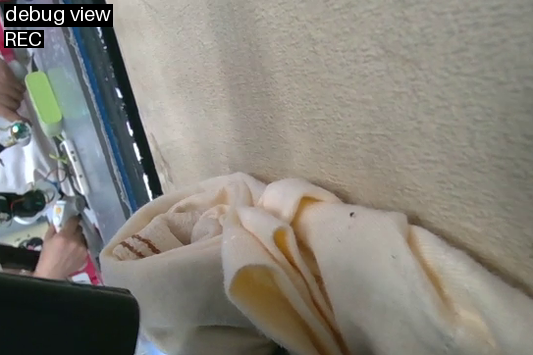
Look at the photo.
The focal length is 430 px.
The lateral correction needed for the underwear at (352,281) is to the right.
